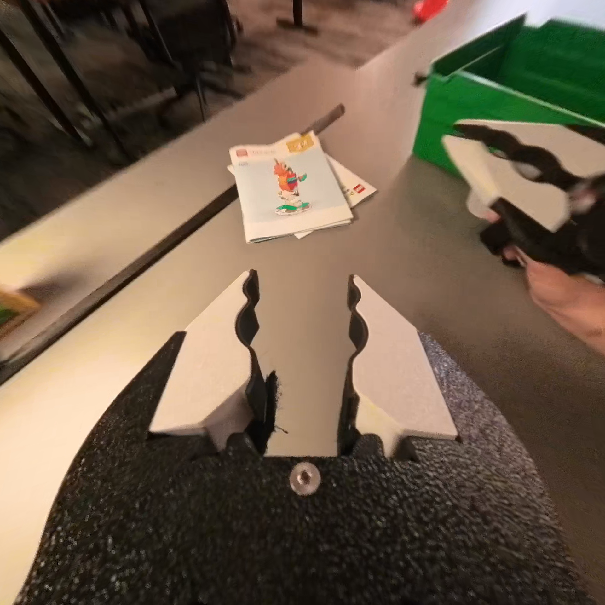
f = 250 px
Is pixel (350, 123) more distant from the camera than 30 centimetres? Yes.
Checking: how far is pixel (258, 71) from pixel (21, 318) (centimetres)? 282.4 centimetres or so.
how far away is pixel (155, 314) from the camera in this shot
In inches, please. About 10.1 inches.
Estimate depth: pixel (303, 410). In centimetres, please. 21.1 centimetres or so.
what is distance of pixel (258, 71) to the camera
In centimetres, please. It's about 221.5 centimetres away.
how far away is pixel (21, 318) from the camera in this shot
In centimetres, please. Estimated at 25.4 centimetres.
